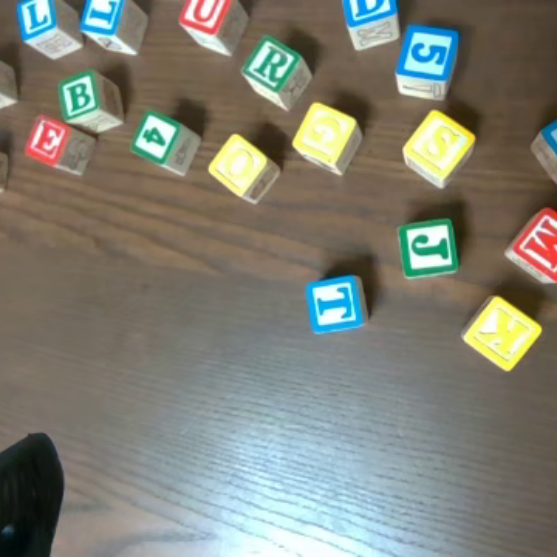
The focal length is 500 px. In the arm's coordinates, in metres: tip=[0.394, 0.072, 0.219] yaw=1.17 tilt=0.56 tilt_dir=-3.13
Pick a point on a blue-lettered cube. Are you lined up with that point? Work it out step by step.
Blue-lettered cube: at (336, 294)
Spot straight below the gripper: (388, 362)
Error right in the image ≈ -0.027 m
Error up in the image ≈ 0.041 m
Image right, in the arm's axes = (cos(yaw), sin(yaw)) = (cos(1.17), sin(1.17)) = (0.390, 0.921)
Image up, in the arm's axes = (-sin(yaw), cos(yaw)) = (-0.921, 0.390)
Move = error right × image right + error up × image up = -0.027 × (0.390, 0.921) + 0.041 × (-0.921, 0.390) = (-0.048, -0.009) m
Goal = tip + move = (0.394, 0.072) + (-0.048, -0.009) = (0.346, 0.063) m
Length of the move = √((-0.048)² + (-0.009)²) = 0.049 m
Lined up (within 0.02 m)? 0.049 ≥ 0.02, so no
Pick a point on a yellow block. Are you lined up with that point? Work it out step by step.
Yellow block: at (500, 333)
Spot straight below the gripper: (388, 362)
Error right in the image ≈ 0.063 m
Error up in the image ≈ 0.020 m
Image right, in the arm's axes = (cos(yaw), sin(yaw)) = (cos(1.17), sin(1.17)) = (0.390, 0.921)
Image up, in the arm's axes = (-sin(yaw), cos(yaw)) = (-0.921, 0.390)
Move = error right × image right + error up × image up = 0.063 × (0.390, 0.921) + 0.020 × (-0.921, 0.390) = (0.006, 0.066) m
Goal = tip + move = (0.394, 0.072) + (0.006, 0.066) = (0.400, 0.138) m
Length of the move = √(0.006² + 0.066²) = 0.066 m
Lined up (within 0.02 m)? 0.066 ≥ 0.02, so no
